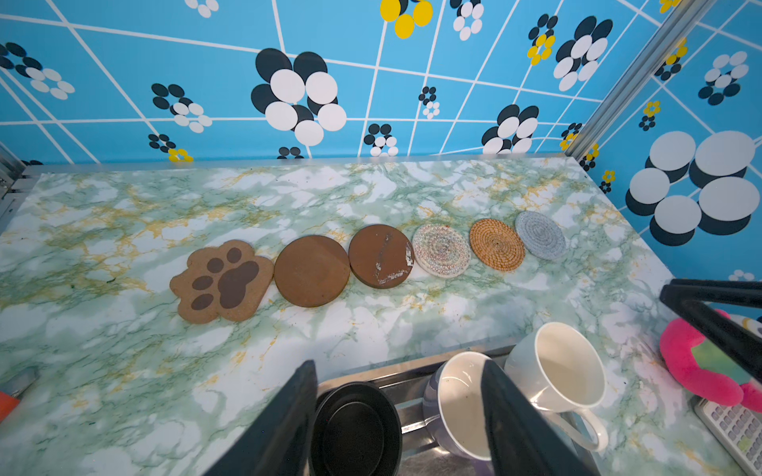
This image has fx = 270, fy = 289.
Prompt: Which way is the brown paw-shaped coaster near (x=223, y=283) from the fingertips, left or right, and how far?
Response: Close to 23.9cm left.

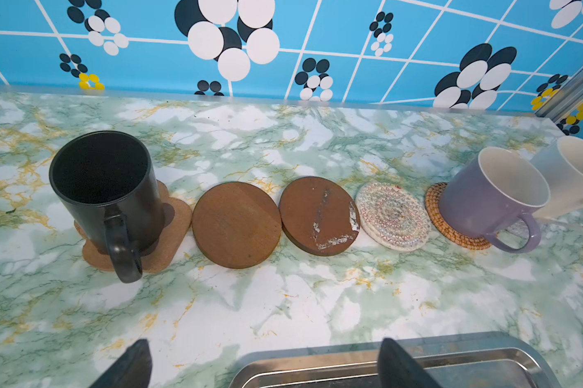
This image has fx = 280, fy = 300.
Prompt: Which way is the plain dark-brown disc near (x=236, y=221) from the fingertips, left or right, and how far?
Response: Close to 2.9cm left.

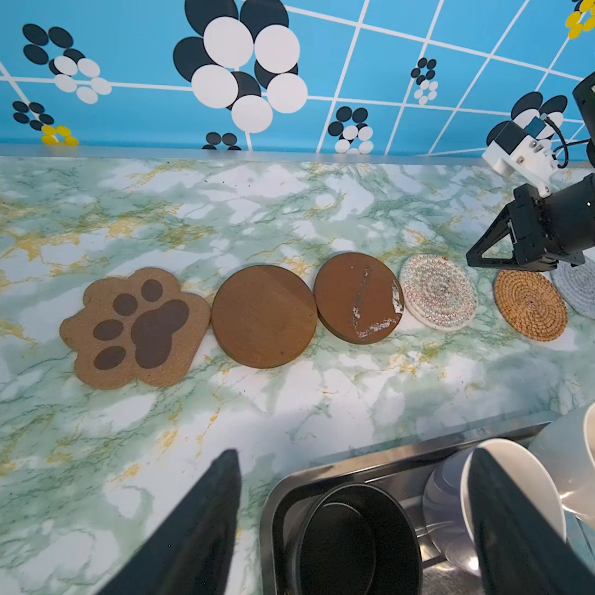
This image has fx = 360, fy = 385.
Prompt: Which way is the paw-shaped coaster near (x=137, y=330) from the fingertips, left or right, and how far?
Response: Close to 20.4cm left.

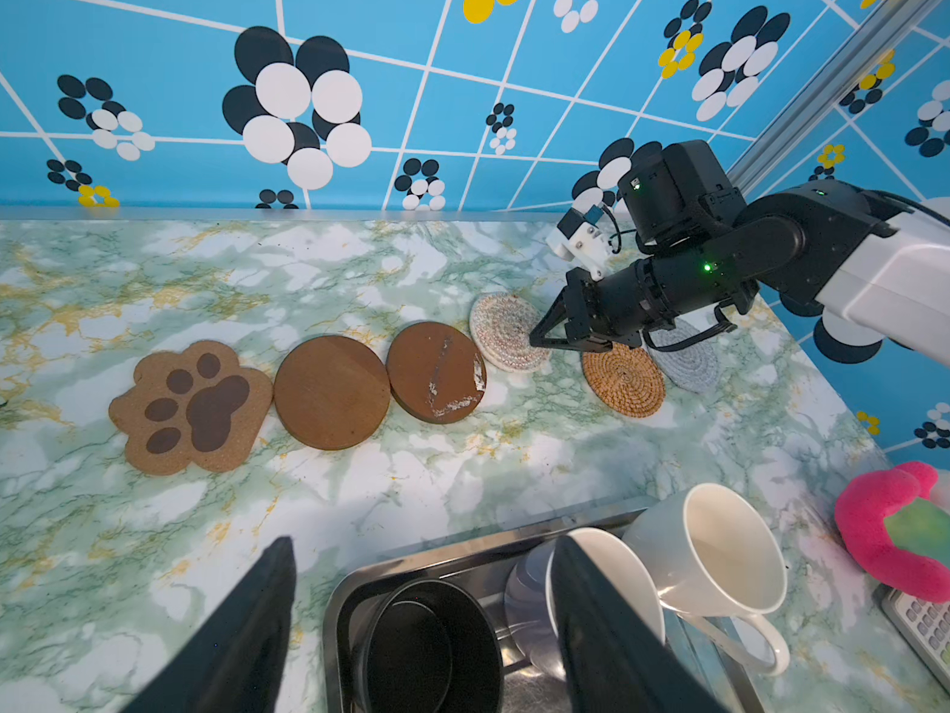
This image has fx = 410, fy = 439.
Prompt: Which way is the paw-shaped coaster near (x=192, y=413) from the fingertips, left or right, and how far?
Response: Close to 19.6cm left.

